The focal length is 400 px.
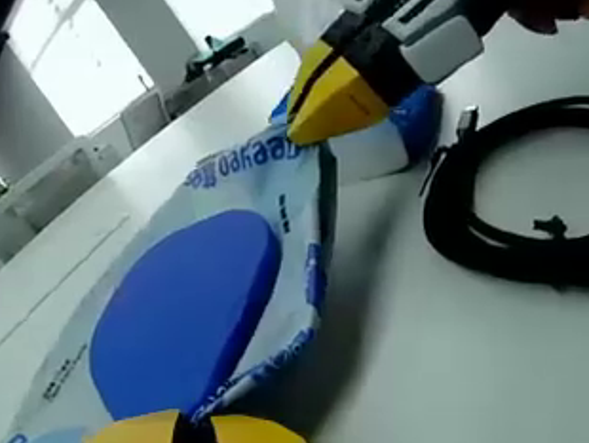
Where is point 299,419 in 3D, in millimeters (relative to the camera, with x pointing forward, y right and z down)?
(130, 4, 69)

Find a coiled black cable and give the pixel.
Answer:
(563, 200)

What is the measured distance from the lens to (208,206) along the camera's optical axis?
225 millimetres

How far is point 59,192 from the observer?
3.545 feet

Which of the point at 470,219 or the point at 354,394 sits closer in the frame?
the point at 354,394

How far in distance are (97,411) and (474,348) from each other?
0.476 feet

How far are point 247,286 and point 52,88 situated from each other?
4533mm

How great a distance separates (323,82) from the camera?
0.18 meters

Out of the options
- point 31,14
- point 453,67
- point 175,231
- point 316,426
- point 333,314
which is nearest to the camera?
point 316,426

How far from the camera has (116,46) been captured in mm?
2945

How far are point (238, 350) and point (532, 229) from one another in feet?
0.41

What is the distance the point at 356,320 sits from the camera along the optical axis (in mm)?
160

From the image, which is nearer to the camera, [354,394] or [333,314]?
[354,394]

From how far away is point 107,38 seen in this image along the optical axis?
292.2 centimetres

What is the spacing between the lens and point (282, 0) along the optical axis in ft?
0.80

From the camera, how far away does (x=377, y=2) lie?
0.17 meters

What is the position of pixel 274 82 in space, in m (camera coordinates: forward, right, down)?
(0.762, -0.032, -0.272)

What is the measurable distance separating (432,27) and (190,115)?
1046 millimetres
